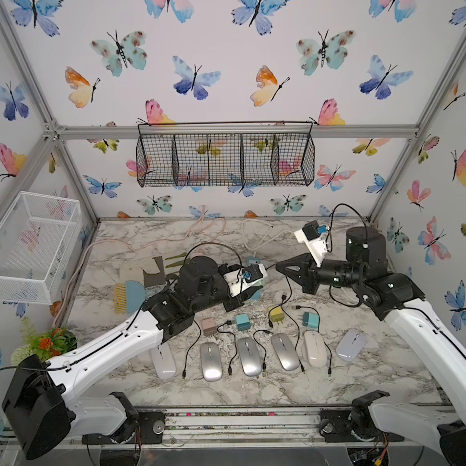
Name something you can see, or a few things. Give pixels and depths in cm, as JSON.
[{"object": "black charging cable silver mouse", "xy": [230, 369], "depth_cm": 85.0}, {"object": "black cable teal strip", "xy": [319, 335], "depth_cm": 90.2}, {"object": "pink charger plug", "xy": [209, 325], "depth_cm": 91.5}, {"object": "black charging cable white mouse", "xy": [184, 372], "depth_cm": 84.4}, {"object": "black cable middle mouse", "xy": [265, 331], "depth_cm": 92.0}, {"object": "silver mouse", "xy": [283, 346], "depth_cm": 87.1}]
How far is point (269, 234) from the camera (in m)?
1.177
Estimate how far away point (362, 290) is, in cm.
53.8
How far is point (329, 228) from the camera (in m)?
0.598
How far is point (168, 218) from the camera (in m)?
1.269
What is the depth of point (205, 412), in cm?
78.5
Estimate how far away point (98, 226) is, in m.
1.226
